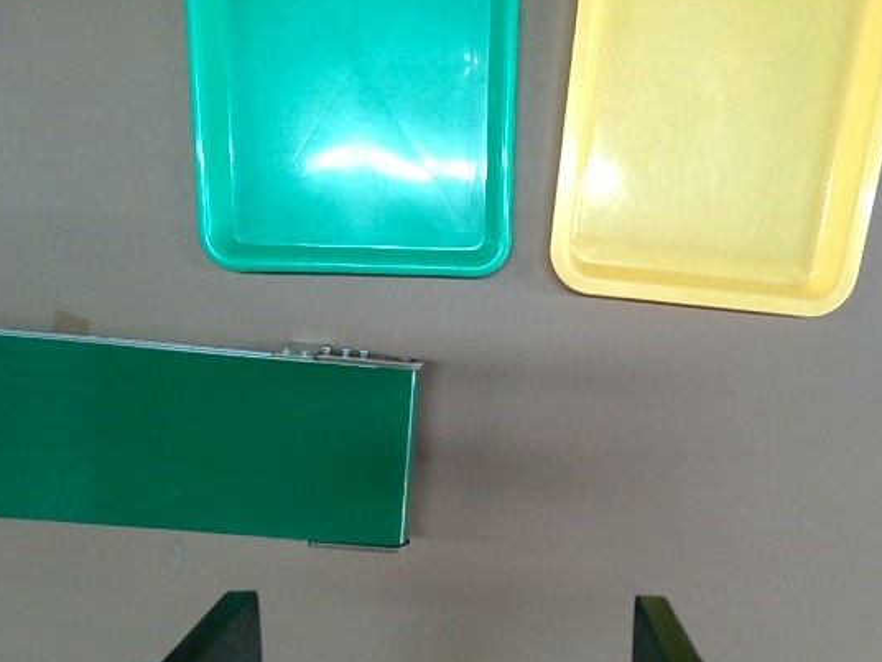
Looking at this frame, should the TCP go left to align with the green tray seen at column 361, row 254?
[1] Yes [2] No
1
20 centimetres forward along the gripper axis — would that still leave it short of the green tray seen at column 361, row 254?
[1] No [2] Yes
2
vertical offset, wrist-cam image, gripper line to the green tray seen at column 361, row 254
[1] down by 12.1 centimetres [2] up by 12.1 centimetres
2
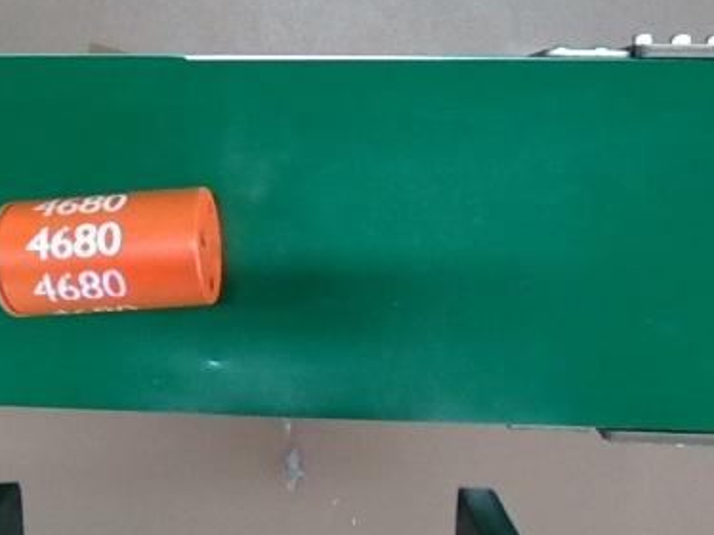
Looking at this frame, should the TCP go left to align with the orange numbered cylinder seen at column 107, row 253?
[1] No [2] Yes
2
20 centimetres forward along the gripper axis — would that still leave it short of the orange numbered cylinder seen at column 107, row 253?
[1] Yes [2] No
2
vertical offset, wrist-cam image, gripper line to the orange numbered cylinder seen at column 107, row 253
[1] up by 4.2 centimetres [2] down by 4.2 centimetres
1
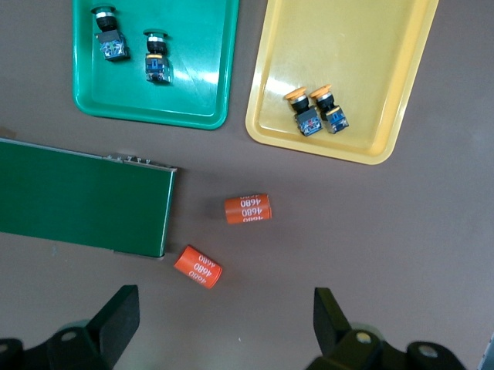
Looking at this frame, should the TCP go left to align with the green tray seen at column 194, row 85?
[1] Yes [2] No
1
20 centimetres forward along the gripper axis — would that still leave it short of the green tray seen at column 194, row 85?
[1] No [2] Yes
2
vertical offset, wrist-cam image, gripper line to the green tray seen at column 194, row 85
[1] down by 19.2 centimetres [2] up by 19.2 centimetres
2
